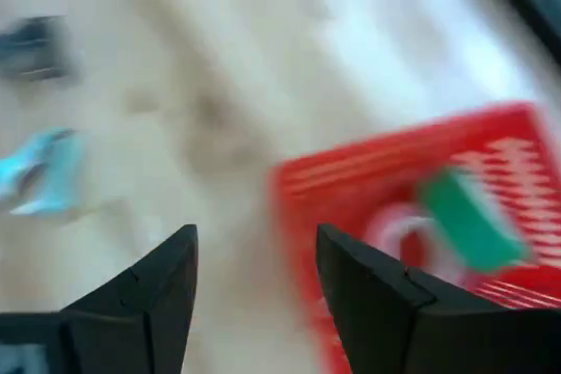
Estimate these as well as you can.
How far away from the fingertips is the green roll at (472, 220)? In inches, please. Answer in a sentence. The green roll at (472, 220) is 5.9 inches away.
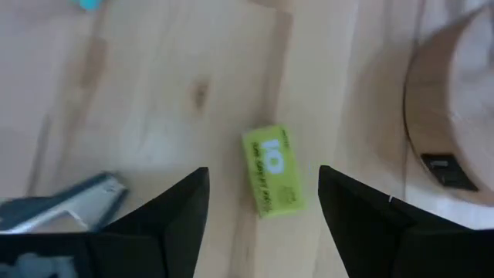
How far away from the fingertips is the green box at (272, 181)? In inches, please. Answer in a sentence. The green box is 1.3 inches away.
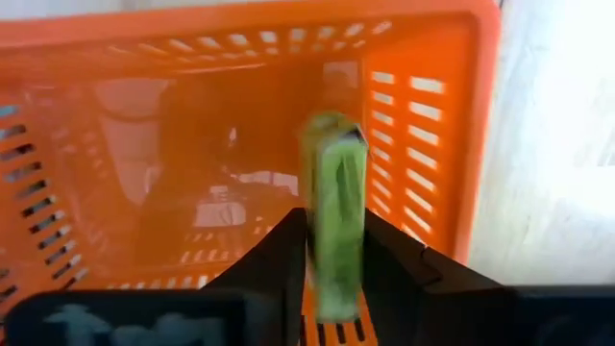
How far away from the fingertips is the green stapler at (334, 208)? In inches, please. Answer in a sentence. The green stapler at (334, 208) is 1.2 inches away.
